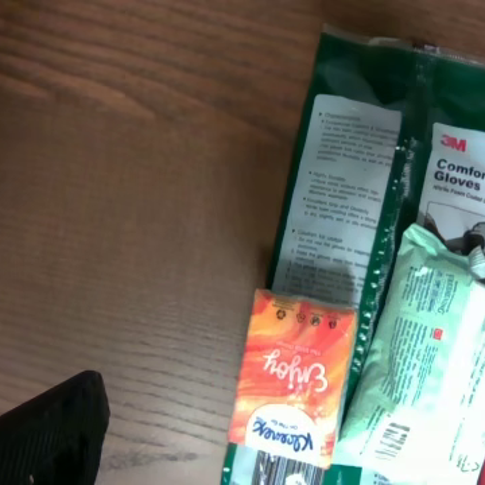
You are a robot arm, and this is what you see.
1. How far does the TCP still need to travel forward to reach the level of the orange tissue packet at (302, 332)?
Roughly 0.095 m.
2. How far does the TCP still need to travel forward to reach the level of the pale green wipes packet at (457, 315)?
Roughly 0.107 m.
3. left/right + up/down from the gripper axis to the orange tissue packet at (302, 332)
Right 0.001 m and down 0.055 m.
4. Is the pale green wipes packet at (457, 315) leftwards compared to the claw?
No.
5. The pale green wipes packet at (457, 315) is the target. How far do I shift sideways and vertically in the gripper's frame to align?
Right 0.077 m and down 0.054 m.
